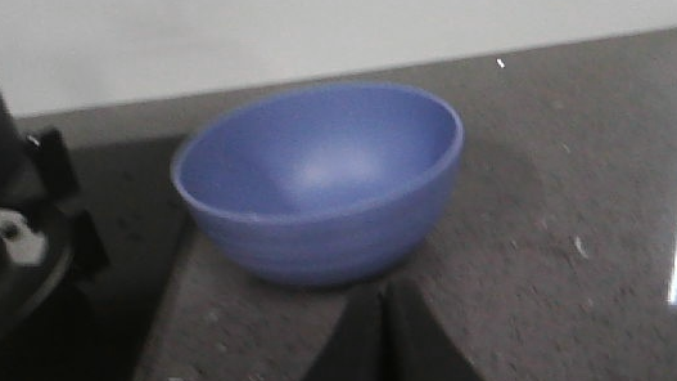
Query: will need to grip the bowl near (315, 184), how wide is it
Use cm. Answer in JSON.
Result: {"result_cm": 13}
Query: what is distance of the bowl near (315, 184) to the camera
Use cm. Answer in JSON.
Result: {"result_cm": 40}
